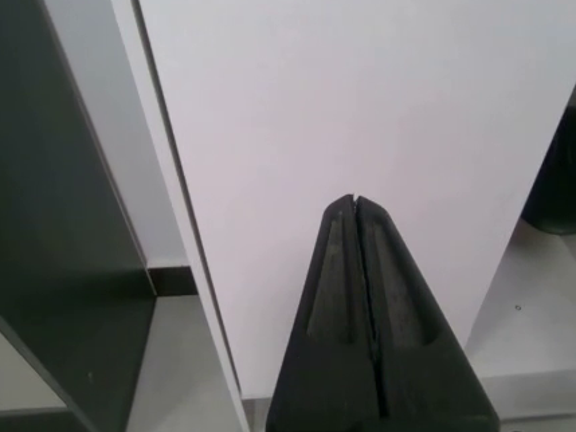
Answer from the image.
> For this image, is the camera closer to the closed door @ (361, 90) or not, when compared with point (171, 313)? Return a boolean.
True
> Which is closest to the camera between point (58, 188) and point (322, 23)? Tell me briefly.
It's point (322, 23).
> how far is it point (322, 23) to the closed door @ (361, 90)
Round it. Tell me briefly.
The distance is about 4 centimetres.
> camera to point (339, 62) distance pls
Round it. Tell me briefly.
Its depth is about 23 centimetres.
